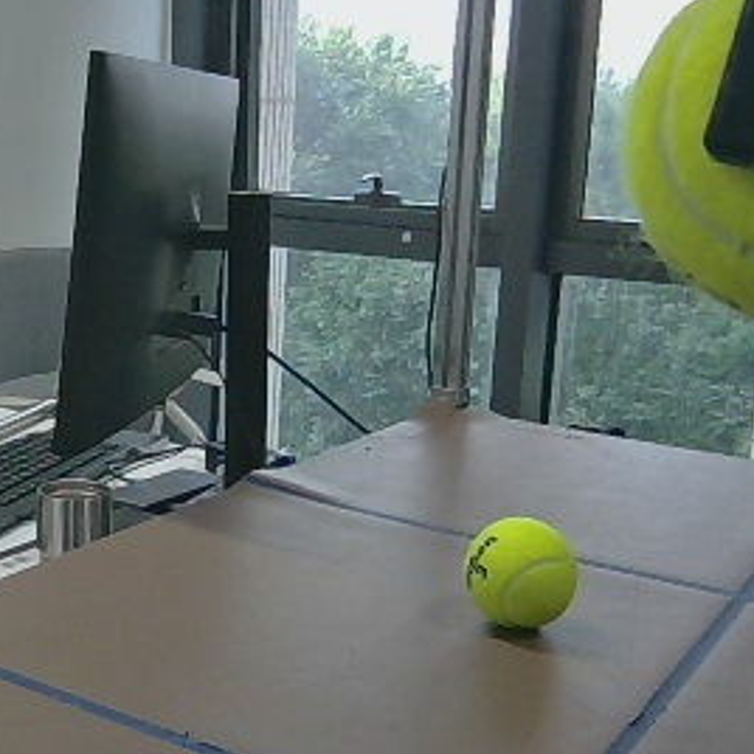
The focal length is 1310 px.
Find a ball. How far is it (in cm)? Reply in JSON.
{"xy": [521, 569], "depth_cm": 77.7}
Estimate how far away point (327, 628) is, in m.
0.792
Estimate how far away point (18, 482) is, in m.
1.371
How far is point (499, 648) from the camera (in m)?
0.773
